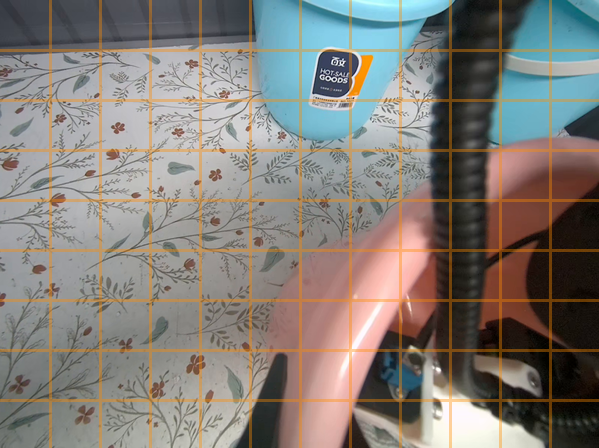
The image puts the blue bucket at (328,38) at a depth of 22 centimetres.
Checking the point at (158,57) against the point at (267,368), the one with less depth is the point at (267,368).
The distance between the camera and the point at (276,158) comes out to 34 centimetres.
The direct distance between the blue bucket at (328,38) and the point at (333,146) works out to 15 centimetres.
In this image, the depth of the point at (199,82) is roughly 37 centimetres.
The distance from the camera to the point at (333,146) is 36 centimetres.
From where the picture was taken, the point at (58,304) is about 24 centimetres away.
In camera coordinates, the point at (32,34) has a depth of 37 centimetres.
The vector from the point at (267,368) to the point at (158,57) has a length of 43 centimetres.
